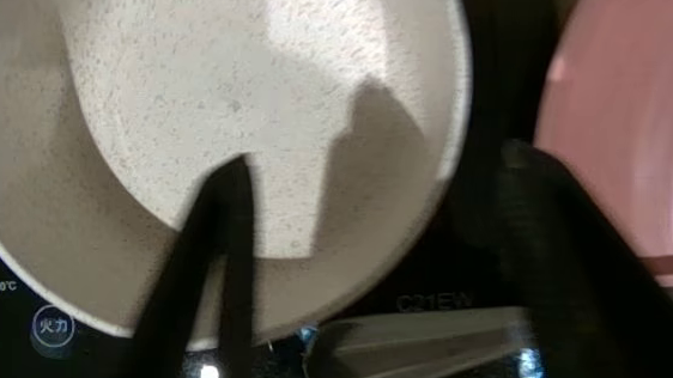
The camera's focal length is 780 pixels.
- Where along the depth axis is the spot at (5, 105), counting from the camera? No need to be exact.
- 19 centimeters.
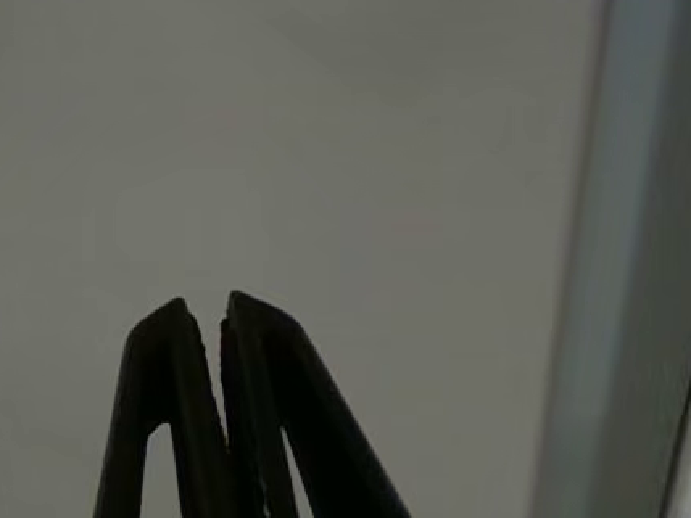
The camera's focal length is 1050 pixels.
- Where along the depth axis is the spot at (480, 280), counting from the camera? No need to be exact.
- 27 centimeters.
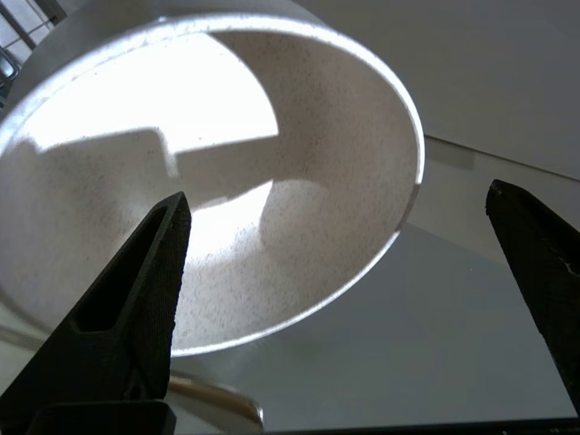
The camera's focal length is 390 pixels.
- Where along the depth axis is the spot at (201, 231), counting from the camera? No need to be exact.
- 20 centimeters.
